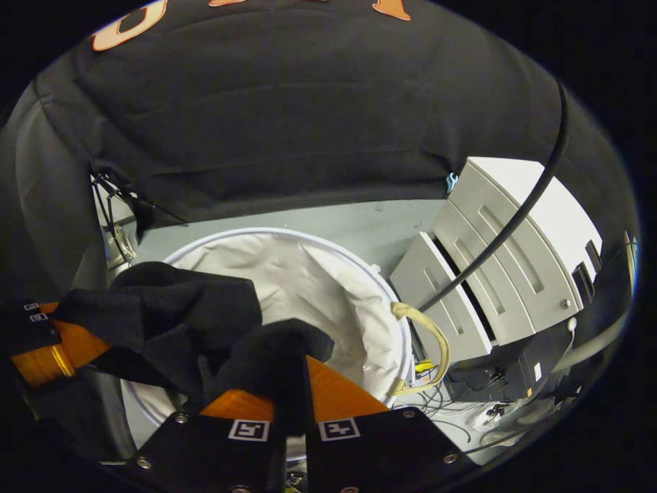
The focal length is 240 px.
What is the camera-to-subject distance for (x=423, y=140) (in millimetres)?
881

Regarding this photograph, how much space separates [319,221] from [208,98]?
72.3 centimetres

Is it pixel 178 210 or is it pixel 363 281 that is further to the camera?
pixel 178 210

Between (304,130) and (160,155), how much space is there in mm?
536

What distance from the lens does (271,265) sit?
1.446 feet

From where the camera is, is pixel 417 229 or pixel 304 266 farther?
pixel 417 229

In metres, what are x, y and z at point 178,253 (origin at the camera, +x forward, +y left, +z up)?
(0.336, 0.257, -0.012)

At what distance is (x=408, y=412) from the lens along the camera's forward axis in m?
0.066

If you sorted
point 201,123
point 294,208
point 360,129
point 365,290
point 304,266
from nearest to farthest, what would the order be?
point 365,290, point 304,266, point 201,123, point 360,129, point 294,208

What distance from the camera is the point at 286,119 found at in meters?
0.672

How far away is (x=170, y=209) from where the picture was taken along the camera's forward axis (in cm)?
83.0

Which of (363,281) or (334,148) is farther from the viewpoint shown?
(334,148)

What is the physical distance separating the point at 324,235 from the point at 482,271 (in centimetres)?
65.4

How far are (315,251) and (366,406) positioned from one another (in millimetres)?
315

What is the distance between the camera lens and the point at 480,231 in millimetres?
452

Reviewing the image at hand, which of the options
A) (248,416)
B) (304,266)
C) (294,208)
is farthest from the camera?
(294,208)

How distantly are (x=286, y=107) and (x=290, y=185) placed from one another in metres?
0.397

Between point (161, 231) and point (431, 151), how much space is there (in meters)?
1.370

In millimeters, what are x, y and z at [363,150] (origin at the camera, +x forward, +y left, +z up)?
(874, -159, 449)

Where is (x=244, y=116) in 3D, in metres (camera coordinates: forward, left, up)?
(0.616, 0.256, 0.498)

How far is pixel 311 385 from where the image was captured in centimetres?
9.6

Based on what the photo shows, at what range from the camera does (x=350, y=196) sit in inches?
41.98

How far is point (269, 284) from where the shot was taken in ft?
1.539
